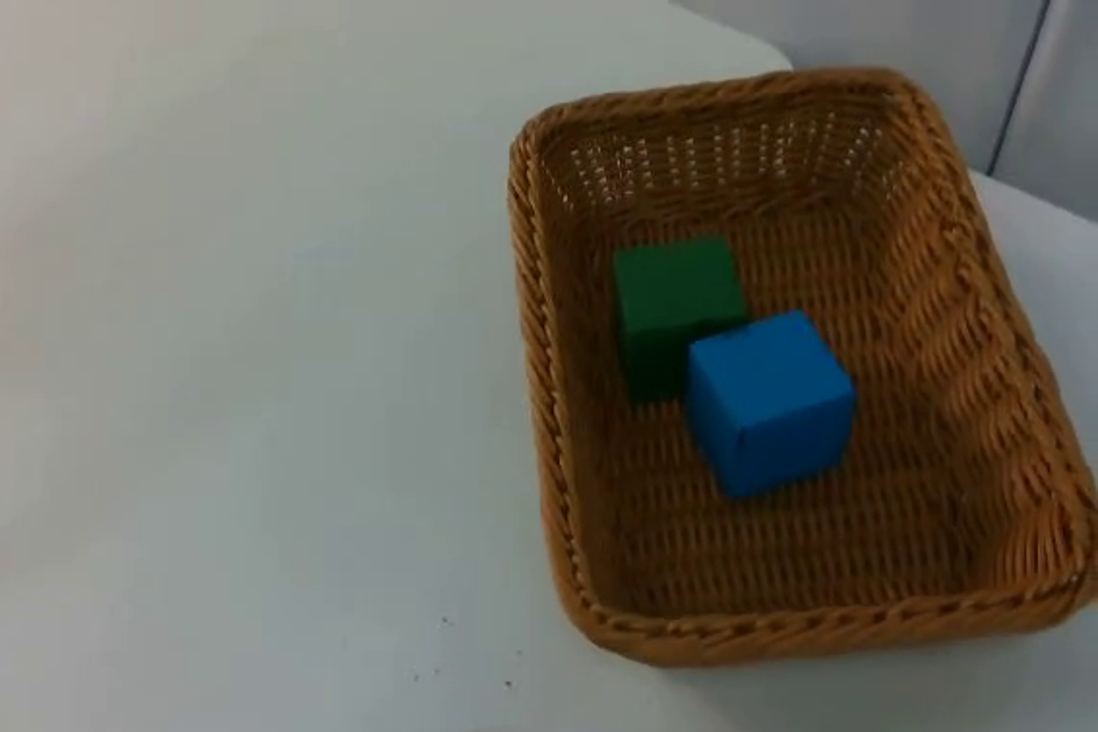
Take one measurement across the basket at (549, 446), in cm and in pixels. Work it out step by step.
Real size ~ 19.7 cm
Edge pixels: (528, 396), (1032, 338)
Apparent size = sqrt((1032 - 528)**2 + (396 - 338)**2) = 507 px
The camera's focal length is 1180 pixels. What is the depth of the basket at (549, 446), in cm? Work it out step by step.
Depth = focal length * real size / apparent size = 1180 * 19.7 / 507 = 45.9 cm
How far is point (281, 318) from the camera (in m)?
0.60
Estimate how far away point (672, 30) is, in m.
0.69
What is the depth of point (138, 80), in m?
0.71
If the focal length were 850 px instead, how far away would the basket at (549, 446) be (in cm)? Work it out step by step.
Depth = focal length * real size / apparent size = 850 * 19.7 / 507 = 33.0 cm
